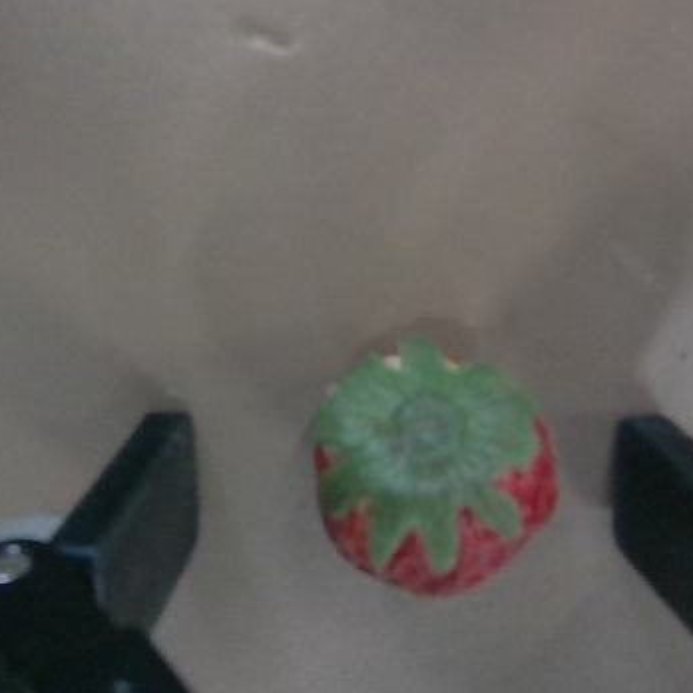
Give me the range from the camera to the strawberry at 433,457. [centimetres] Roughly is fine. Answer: The strawberry at 433,457 sits about 12 cm away.
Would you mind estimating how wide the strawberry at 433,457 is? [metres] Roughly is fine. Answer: About 0.03 m across.
